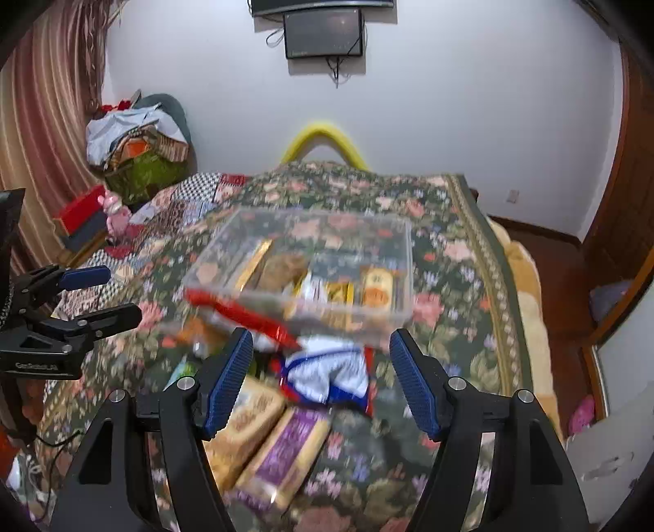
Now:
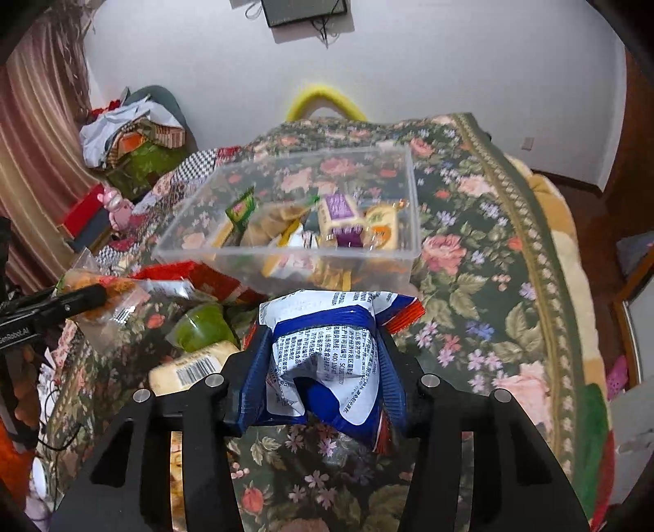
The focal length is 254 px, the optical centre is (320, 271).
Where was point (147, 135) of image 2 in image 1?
[152, 144]
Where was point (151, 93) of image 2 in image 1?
[162, 101]
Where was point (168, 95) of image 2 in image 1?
[177, 106]
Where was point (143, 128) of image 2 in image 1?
[149, 136]
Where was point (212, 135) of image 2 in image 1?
[214, 154]
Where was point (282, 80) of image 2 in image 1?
[289, 112]
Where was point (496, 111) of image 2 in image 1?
[486, 164]
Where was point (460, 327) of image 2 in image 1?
hidden
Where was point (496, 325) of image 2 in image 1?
[462, 367]
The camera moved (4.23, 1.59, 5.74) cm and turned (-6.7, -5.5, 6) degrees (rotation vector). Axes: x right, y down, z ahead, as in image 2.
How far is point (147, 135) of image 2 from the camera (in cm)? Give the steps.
Match in image 1: (152, 144)
Lens distortion: too large to triangulate
Depth ≈ 110.8 cm
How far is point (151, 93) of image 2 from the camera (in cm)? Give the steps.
Match in image 1: (162, 101)
Lens distortion: too large to triangulate
Depth ≈ 106.8 cm
